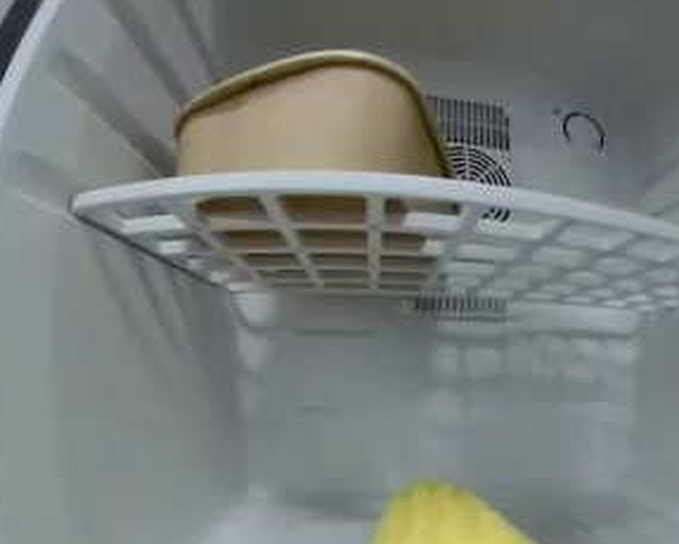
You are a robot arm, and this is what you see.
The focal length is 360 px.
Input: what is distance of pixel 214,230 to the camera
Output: Somewhere near 15.6 cm.
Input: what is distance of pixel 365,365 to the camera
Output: Somewhere near 27.4 cm.
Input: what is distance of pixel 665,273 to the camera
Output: Somewhere near 15.4 cm.
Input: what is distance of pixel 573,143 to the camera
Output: Somewhere near 31.3 cm.
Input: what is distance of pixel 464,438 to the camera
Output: Somewhere near 25.0 cm.
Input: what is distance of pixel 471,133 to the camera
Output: Somewhere near 31.6 cm.
